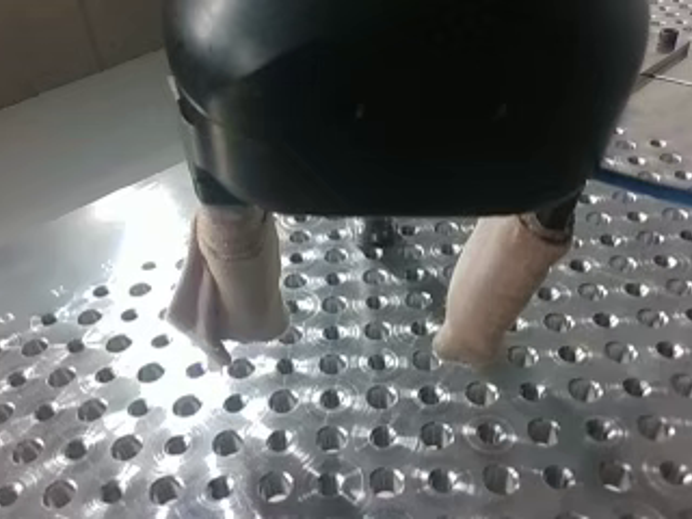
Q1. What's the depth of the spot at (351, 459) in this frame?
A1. 0.172 metres or so.

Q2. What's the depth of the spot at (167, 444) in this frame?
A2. 0.180 metres or so.

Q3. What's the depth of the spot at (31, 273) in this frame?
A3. 0.250 metres or so.

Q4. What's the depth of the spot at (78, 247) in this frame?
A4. 0.263 metres or so.

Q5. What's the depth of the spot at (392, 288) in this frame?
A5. 0.228 metres or so.

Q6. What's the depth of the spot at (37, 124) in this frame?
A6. 2.102 metres or so.

